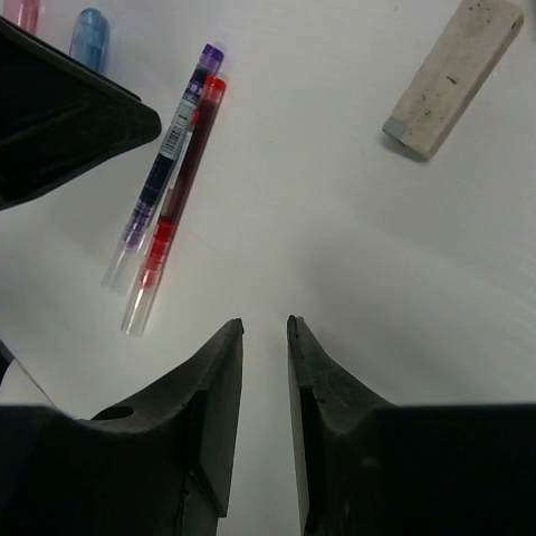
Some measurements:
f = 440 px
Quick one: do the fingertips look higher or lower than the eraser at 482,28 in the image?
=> Lower.
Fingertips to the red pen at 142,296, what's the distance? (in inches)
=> Roughly 4.6 in.
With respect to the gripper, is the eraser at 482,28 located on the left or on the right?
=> Right.
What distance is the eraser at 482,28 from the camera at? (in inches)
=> Roughly 5.8 in.
